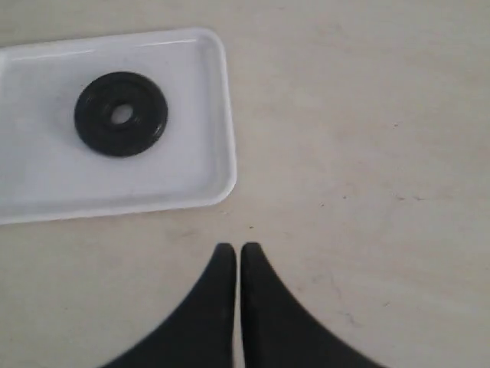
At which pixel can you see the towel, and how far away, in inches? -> I can't spot any towel.
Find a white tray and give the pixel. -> (215,176)
